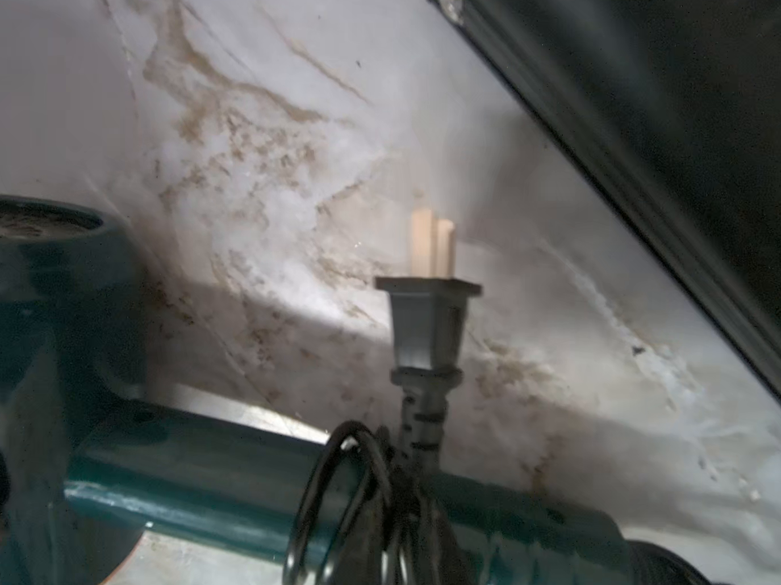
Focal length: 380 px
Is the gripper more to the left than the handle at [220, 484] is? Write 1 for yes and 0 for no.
0
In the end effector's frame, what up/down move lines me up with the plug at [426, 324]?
0.04 m up
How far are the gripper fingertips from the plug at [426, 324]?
approximately 0.05 m
